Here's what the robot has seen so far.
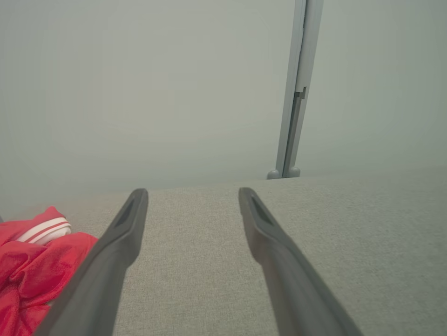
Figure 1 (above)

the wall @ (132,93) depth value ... 60.2 centimetres
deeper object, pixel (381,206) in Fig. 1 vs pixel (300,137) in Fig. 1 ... pixel (300,137) in Fig. 1
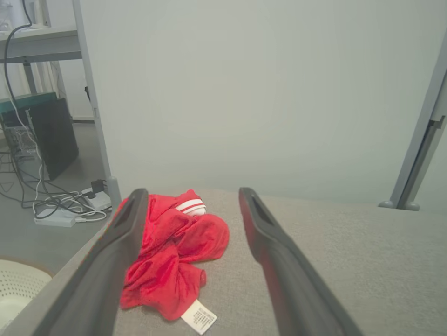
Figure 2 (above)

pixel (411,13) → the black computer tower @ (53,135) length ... 172.7 centimetres
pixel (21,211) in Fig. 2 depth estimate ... 111.3 centimetres
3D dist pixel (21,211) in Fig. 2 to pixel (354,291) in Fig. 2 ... 152.0 centimetres
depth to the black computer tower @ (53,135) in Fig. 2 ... 135.0 centimetres
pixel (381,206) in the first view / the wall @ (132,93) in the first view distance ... 60.8 centimetres
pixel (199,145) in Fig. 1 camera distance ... 70.4 centimetres
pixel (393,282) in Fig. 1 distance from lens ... 26.3 centimetres
